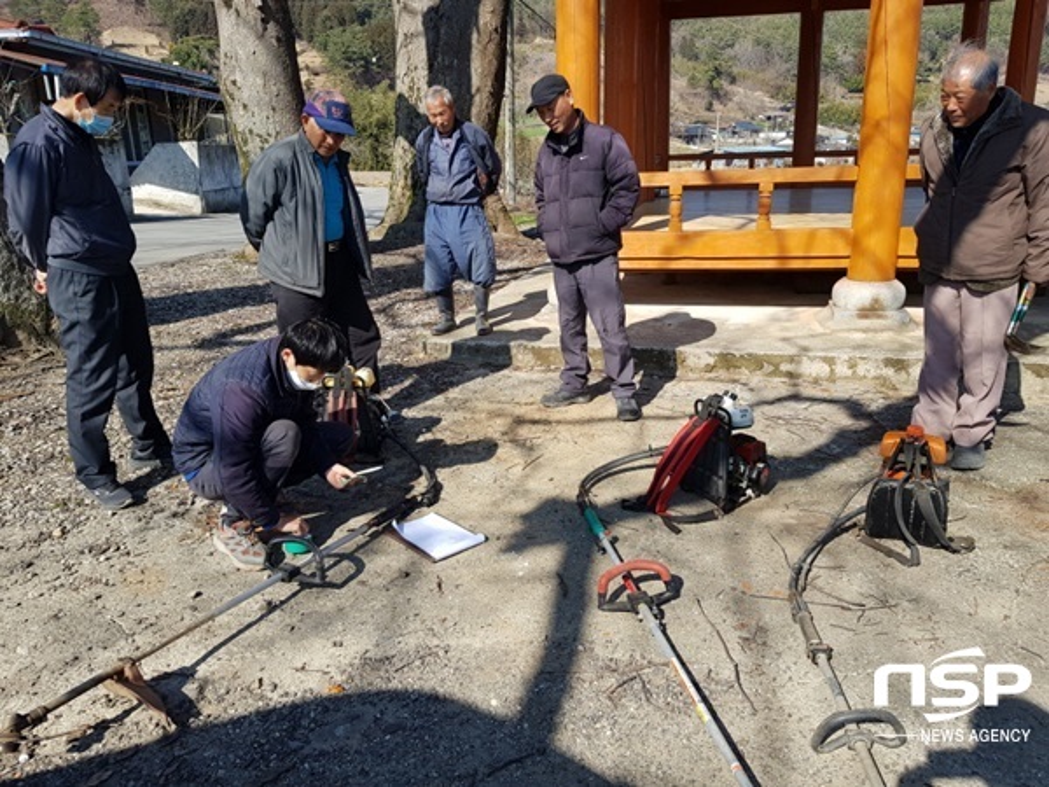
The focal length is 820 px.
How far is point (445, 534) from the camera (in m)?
3.457
